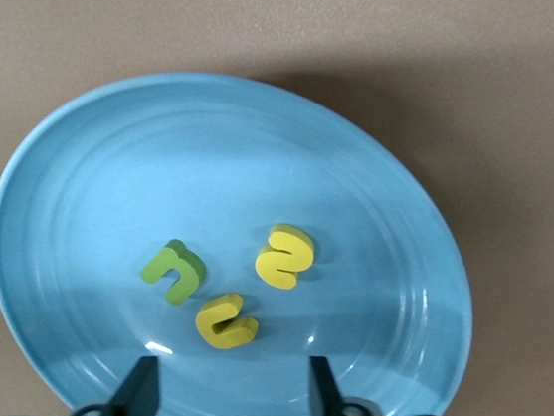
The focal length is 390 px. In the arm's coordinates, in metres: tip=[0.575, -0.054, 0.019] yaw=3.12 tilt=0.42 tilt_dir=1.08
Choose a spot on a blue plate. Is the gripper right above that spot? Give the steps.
Blue plate: at (202, 159)
Spot straight below the gripper: (241, 348)
Gap right in the image ≈ -0.013 m
Gap up in the image ≈ 0.088 m
Image right, in the arm's axes = (cos(yaw), sin(yaw)) = (cos(3.12), sin(3.12)) = (-1.000, 0.022)
Image up, in the arm's axes = (-sin(yaw), cos(yaw)) = (-0.022, -1.000)
Move = gap right · image right + gap up · image up = -0.013 · (-1.000, 0.022) + 0.088 · (-0.022, -1.000) = (0.011, -0.088) m
Target = tip + move = (0.575, -0.054) + (0.011, -0.088) = (0.586, -0.142) m
Distance to move = √(0.011² + (-0.088)²) = 0.089 m
Lined up (within 0.02 m)? 0.089 ≥ 0.02, so no
